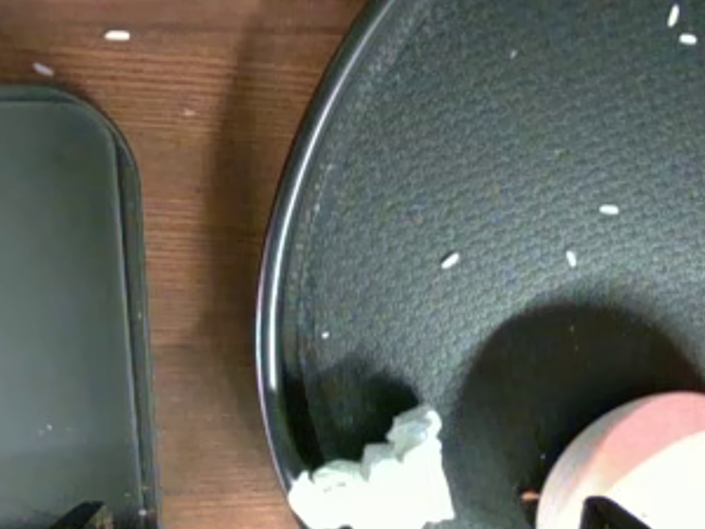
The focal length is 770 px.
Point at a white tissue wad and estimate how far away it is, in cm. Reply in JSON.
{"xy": [379, 494], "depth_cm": 25.8}
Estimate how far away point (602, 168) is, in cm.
26.1
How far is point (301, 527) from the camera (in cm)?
26.9
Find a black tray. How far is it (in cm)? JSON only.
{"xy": [520, 106], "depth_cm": 24.8}
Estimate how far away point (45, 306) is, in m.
0.246
